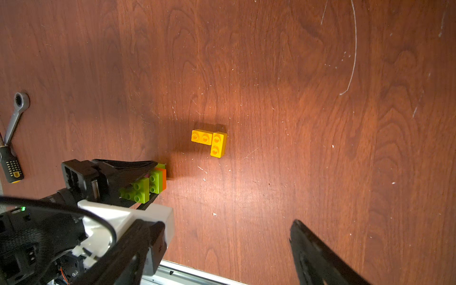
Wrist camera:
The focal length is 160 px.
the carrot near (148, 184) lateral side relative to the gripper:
left
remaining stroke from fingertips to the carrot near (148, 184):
0.122 meters
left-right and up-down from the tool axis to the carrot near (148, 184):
0.109 meters left / 0.075 meters down
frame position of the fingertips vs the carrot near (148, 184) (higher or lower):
lower
